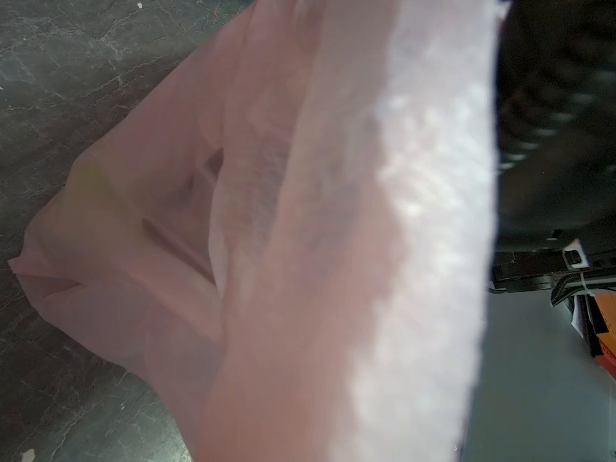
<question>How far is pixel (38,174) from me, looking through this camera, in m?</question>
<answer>0.19 metres</answer>
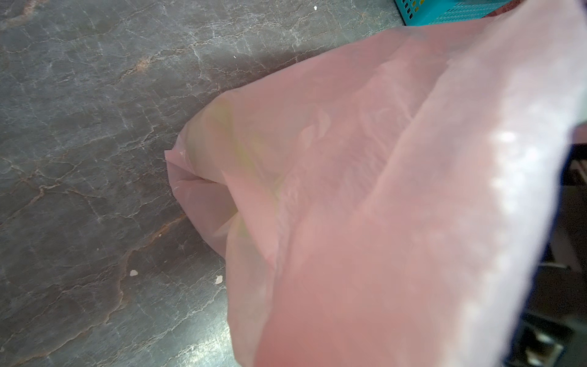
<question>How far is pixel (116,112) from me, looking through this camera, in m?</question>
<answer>0.22 metres</answer>
